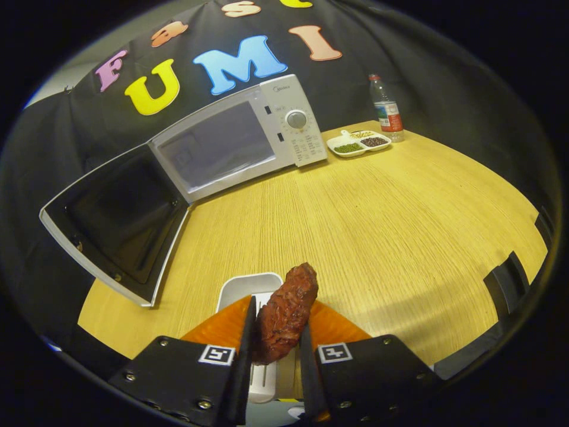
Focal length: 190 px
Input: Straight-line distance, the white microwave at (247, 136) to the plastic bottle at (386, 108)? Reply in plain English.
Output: The distance separating the white microwave at (247, 136) and the plastic bottle at (386, 108) is roughly 34.5 cm.
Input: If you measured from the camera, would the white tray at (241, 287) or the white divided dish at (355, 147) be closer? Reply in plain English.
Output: Comparing the white tray at (241, 287) with the white divided dish at (355, 147), the nearer to the camera is the white tray.
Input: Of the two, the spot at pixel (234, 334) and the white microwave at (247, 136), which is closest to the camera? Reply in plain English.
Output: Of the spot at pixel (234, 334) and the white microwave at (247, 136), the one in front from the camera's view is the spot at pixel (234, 334).
